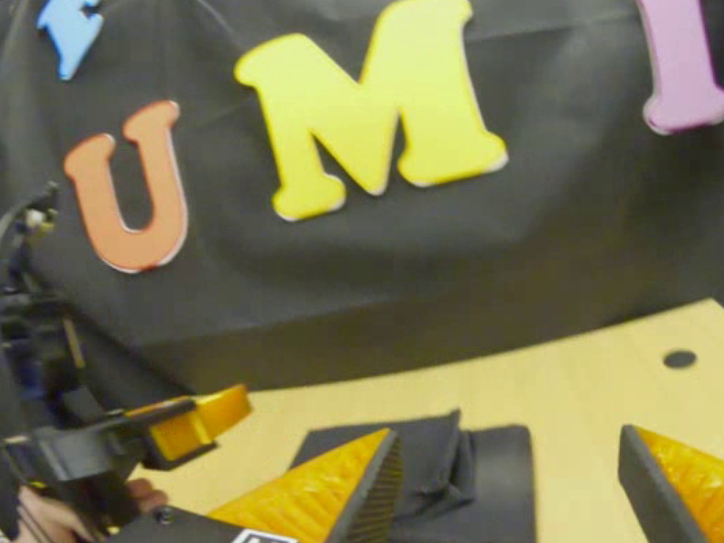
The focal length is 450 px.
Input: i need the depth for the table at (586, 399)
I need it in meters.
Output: 0.550 metres.
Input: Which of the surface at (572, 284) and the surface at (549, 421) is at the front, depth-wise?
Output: The surface at (549, 421).
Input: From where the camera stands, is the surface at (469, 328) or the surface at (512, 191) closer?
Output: The surface at (512, 191).
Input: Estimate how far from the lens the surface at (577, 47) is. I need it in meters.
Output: 0.501 metres.
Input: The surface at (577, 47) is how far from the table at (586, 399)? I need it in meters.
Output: 0.591 metres.
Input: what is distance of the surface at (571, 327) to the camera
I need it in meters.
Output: 0.713 metres.
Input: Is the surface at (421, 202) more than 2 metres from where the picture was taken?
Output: No.
